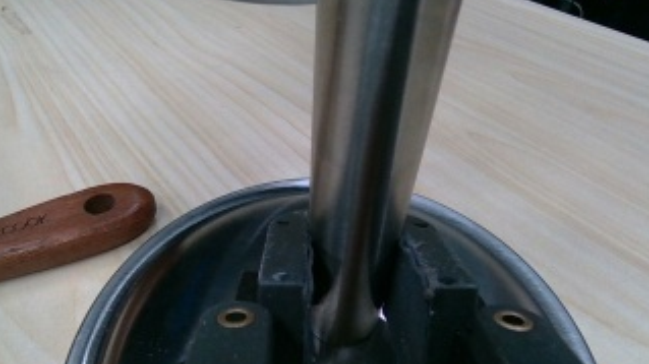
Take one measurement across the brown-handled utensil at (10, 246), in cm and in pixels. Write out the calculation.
Actual size ~ 1.9 cm
Endpoints: (2, 219), (20, 275)
Size in pixels = sqrt((20 - 2)**2 + (275 - 219)**2) = 59 px
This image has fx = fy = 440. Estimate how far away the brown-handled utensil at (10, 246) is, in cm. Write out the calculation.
Distance from the camera = focal length * actual size / size in pixels = 440 * 1.9 / 59 = 14.2 cm
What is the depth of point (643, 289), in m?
0.15
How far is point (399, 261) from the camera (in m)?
0.08
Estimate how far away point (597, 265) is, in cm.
15.4
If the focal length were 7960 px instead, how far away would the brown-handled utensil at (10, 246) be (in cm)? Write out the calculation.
Distance from the camera = focal length * actual size / size in pixels = 7960 * 1.9 / 59 = 256.3 cm
